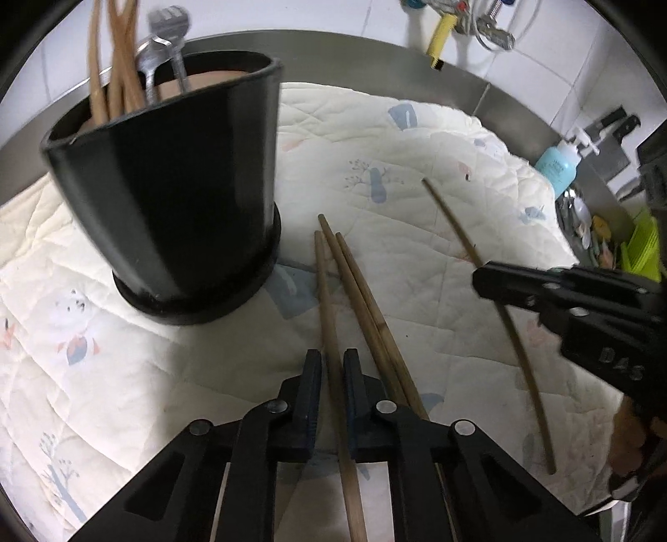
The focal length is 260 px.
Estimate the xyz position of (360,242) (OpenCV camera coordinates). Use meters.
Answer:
(0.018, -0.032, 0.169)

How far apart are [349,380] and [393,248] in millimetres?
104

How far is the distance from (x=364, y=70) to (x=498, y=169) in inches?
8.70

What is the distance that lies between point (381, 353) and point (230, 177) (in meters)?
0.109

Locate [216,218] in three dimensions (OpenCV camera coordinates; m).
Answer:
(-0.042, -0.026, 0.083)

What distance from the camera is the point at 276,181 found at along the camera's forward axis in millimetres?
183

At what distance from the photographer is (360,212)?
18.2 cm

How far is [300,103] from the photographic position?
200 mm

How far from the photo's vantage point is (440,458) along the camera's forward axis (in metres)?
0.064

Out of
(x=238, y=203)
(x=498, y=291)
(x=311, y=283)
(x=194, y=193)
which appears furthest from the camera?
(x=311, y=283)

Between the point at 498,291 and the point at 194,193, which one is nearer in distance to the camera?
the point at 194,193

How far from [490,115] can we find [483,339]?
46.8 centimetres

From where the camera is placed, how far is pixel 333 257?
0.520ft

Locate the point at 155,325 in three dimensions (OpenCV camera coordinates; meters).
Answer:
(-0.098, 0.020, 0.116)

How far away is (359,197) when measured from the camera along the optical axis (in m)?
0.191

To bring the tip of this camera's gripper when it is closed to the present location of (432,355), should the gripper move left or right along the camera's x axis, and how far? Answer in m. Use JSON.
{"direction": "right", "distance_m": 0.058}

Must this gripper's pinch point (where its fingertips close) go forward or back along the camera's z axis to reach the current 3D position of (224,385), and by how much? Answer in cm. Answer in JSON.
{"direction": "back", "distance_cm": 1.9}

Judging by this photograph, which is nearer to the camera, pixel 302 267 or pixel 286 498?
pixel 286 498

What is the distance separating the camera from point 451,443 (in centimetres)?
6.3

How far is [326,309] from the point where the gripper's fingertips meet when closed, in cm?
2.7

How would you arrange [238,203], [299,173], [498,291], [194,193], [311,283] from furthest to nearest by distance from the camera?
[299,173] → [311,283] → [498,291] → [238,203] → [194,193]

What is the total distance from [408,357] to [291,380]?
0.069m

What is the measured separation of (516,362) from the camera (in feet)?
0.480

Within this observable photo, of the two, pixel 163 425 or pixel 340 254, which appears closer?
pixel 163 425

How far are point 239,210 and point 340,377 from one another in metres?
0.089

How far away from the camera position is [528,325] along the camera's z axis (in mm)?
164

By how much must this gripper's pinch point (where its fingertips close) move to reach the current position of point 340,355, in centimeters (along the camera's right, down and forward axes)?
(0.4, -0.1, -0.1)
